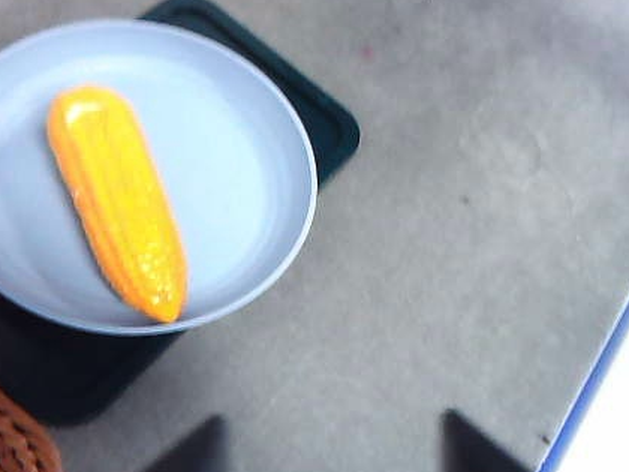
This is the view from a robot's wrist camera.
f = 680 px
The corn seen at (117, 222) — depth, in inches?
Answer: 14.0 inches
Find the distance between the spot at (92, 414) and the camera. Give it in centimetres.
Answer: 34.4 centimetres
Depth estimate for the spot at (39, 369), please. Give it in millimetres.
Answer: 347 millimetres
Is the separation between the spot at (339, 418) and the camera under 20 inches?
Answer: yep
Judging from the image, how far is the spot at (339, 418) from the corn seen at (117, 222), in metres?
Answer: 0.160 metres
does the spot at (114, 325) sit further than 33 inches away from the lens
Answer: nope
